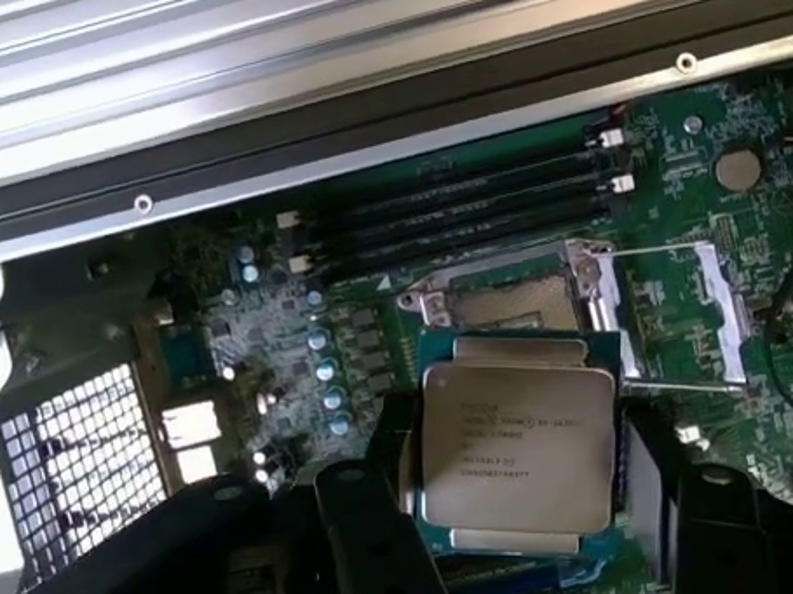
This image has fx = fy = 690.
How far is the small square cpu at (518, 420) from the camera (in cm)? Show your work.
Actual span ≈ 4.4 cm
Edges: (516, 553), (520, 333)
Span in pixels = sqrt((520 - 516)^2 + (553 - 333)^2) = 220 px
Depth = focal length * actual span / span in pixels = 690 * 4.4 / 220 = 13.8 cm
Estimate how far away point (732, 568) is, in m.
0.078
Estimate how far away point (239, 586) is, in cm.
9.3
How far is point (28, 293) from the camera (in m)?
0.200
